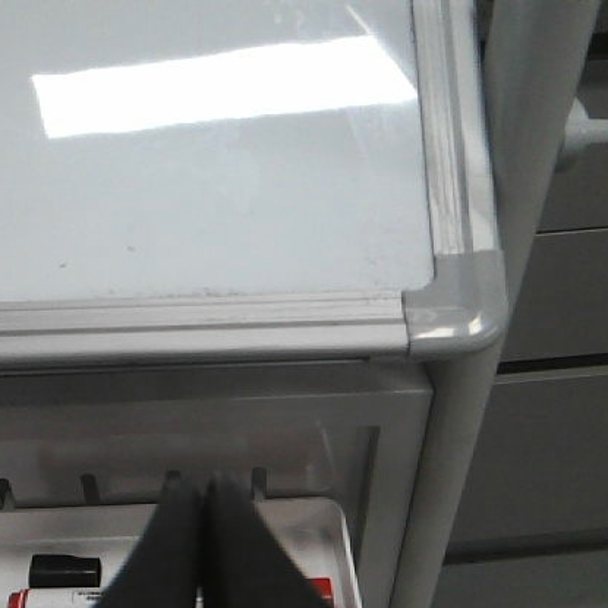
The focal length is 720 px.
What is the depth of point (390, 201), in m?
0.23
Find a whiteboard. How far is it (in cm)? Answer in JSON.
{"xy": [30, 192], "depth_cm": 23.4}
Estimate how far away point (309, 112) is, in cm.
23.9
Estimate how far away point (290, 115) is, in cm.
23.9
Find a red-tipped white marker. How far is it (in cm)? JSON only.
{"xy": [65, 604], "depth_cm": 31.9}
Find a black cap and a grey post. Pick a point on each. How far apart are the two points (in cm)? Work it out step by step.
Black cap: pixel (65, 569), depth ≈ 33.2 cm
Grey post: pixel (468, 441), depth ≈ 30.4 cm
Difference in the image plane ≈ 18.6 cm
Depth difference = 33.2 − 30.4 = 2.8 cm
Straight-line distance = √(difference in the image plane² + depth difference²) = √(18.6² + 2.8²) = 18.8 cm
